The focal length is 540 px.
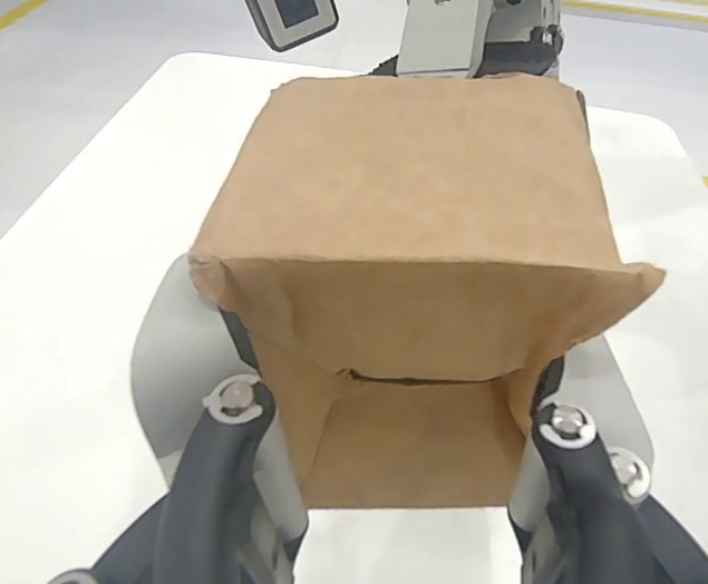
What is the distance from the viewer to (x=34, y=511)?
0.275m

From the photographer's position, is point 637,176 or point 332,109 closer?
point 332,109

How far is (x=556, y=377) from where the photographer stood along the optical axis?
9.6 centimetres

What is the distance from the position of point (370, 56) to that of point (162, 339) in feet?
7.274

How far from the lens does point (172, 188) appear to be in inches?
18.33

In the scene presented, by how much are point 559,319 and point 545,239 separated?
1.5 centimetres

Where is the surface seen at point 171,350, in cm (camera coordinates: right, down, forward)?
(-3.1, 1.0, 9.4)

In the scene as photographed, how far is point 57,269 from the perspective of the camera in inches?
15.53

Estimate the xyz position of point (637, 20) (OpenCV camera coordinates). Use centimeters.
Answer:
(142.5, -137.5, 253.7)

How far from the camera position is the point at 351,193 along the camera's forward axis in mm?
96

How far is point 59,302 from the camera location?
0.373 meters

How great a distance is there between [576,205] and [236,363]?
0.065 m

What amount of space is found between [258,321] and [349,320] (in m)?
0.017

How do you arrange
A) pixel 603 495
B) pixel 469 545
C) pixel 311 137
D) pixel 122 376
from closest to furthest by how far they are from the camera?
pixel 603 495, pixel 311 137, pixel 469 545, pixel 122 376

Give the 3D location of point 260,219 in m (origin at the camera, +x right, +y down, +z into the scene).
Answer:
(-0.016, -0.013, 0.095)

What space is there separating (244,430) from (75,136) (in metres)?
1.866

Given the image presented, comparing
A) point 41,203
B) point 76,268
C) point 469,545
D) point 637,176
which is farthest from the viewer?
point 637,176

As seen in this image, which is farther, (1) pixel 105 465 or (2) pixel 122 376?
(2) pixel 122 376

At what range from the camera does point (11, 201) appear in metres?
1.461

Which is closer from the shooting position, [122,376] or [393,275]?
[393,275]

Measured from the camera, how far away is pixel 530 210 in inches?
3.57

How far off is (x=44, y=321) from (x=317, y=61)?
193.6 centimetres

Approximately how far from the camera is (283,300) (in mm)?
96
